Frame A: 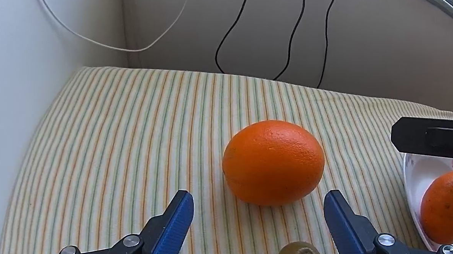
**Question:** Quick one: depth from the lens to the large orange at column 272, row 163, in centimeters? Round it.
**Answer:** 15

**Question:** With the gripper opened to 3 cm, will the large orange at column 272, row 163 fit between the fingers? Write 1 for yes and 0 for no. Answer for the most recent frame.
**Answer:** 0

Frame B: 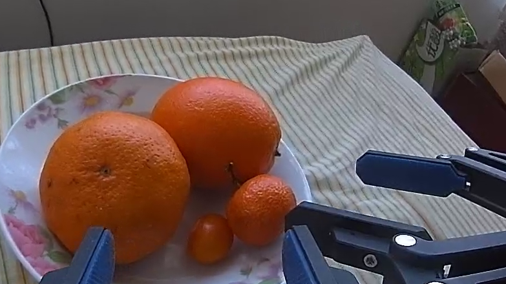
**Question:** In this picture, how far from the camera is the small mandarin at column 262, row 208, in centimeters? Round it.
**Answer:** 19

